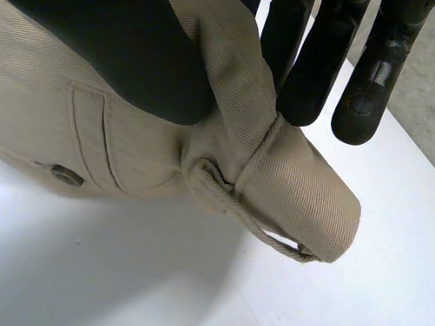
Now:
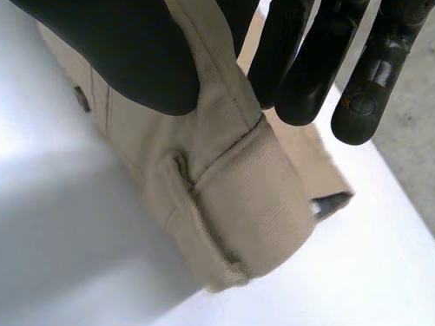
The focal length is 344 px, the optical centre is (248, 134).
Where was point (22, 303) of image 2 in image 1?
[155, 271]
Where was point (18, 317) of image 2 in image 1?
[155, 282]
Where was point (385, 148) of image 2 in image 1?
[421, 139]
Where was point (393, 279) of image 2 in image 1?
out of view
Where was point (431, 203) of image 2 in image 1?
out of view
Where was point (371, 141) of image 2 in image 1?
[407, 134]
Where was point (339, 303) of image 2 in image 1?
[399, 279]
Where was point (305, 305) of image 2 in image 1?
[370, 280]
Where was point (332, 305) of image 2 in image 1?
[394, 281]
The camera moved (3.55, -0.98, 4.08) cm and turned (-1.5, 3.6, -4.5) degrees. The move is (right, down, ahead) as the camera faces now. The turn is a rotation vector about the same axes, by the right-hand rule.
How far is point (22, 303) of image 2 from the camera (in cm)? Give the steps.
In image 1: (155, 271)
Lens distortion: small
With the camera's turn undone = (155, 271) rotated by (1.5, -3.6, 4.5) degrees = (122, 255)
Parallax in x = 122 - 22 = 100 px
Pixels from centre = 122 - 248 = -126 px
Depth = (focal length · move right - pixels from centre · move ahead) / parallax = (344 · 3.55 - (-126) · 4.08) / 100 = (1221.2 - (-514.08)) / 100 = 1735.28 / 100 = 17.4 cm
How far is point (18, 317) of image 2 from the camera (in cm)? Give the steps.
In image 1: (155, 282)
Lens distortion: small
With the camera's turn undone = (155, 282) rotated by (1.5, -3.6, 4.5) degrees = (121, 266)
Parallax in x = 121 - 18 = 103 px
Pixels from centre = 121 - 248 = -127 px
Depth = (focal length · move right - pixels from centre · move ahead) / parallax = (344 · 3.55 - (-127) · 4.08) / 103 = (1221.2 - (-518.16)) / 103 = 1739.36 / 103 = 16.9 cm
